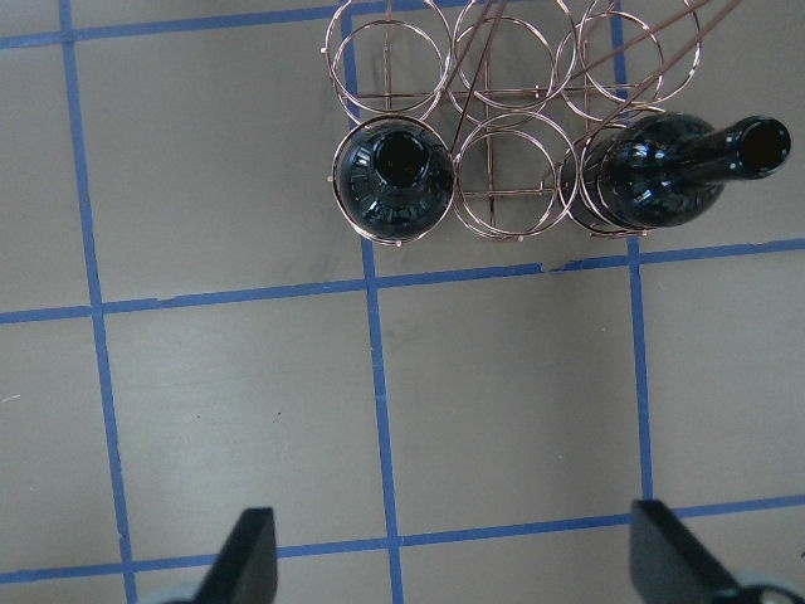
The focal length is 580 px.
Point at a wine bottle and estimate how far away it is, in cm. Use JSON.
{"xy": [652, 176], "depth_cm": 34.8}
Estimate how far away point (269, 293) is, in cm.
52.0
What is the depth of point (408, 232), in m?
0.360
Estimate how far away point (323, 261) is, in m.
0.519
